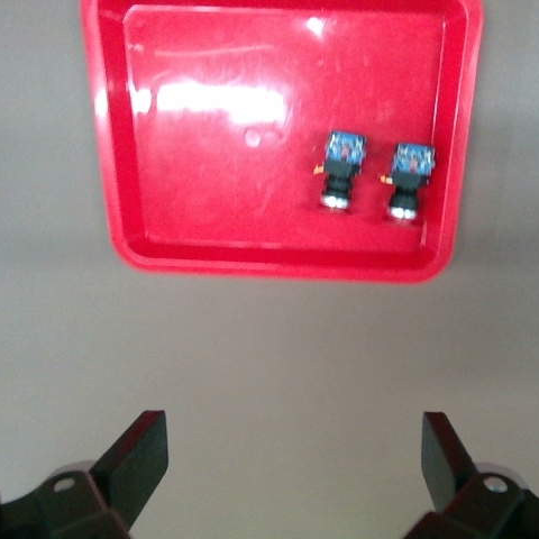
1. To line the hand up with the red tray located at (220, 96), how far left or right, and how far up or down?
left: 3.3 inches, then up: 8.1 inches
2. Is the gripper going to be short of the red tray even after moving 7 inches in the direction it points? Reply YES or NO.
YES
